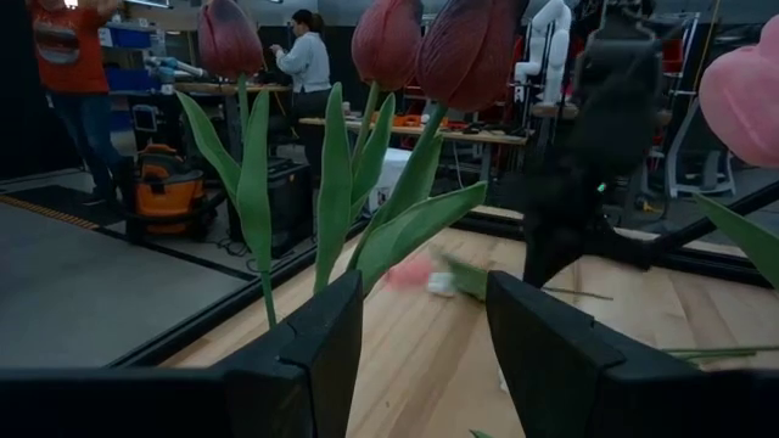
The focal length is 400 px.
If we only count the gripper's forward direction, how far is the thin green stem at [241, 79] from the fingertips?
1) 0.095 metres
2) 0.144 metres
2
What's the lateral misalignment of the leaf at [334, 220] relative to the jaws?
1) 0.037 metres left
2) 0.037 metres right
1
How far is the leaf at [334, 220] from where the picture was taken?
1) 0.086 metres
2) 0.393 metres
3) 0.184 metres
3
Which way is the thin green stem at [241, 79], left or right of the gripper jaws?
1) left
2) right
1
